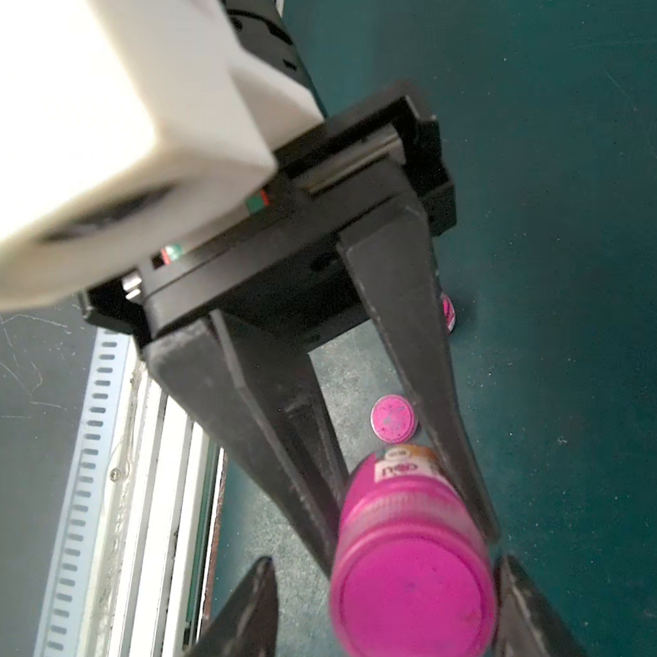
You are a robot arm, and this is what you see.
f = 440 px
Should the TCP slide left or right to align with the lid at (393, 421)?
Right.
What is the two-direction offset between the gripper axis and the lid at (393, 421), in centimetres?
Right: 1.3 centimetres; down: 11.1 centimetres.
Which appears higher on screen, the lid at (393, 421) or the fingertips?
The lid at (393, 421).
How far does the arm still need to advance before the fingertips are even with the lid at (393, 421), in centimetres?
20.0 centimetres.
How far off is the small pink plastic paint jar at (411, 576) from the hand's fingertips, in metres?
0.020 metres.
